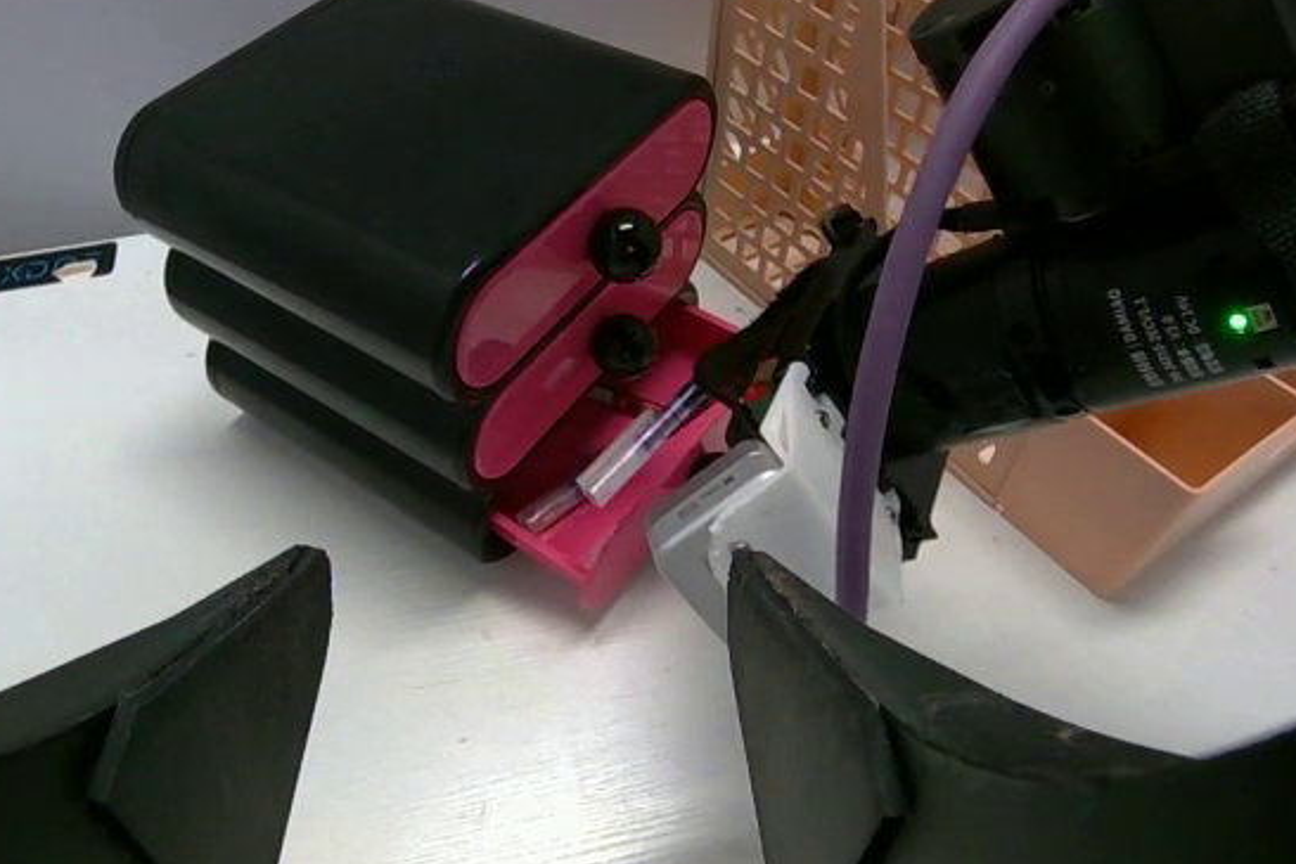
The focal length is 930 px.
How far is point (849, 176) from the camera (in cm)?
45.6
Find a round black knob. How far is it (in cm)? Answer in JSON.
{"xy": [626, 237], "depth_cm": 36.8}
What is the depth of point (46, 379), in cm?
55.7
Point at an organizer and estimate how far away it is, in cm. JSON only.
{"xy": [425, 207], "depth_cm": 35.0}
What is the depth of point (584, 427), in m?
0.495
